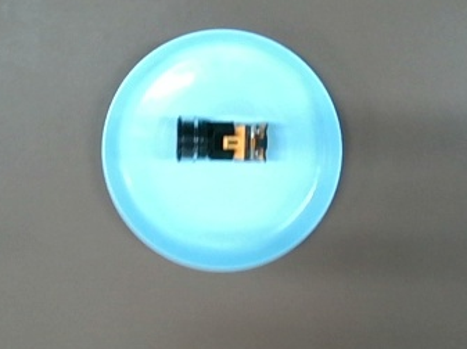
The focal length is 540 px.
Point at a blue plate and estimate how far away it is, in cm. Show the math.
Position in the image: (211, 215)
Endpoints: (222, 29), (222, 270)
Apparent span = 270 - 29 = 241 px
True span ≈ 18.7 cm
Depth = focal length * true span / apparent span = 540 * 18.7 / 241 = 41.9 cm
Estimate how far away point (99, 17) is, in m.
0.406
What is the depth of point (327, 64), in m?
0.416
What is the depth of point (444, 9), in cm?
40.6
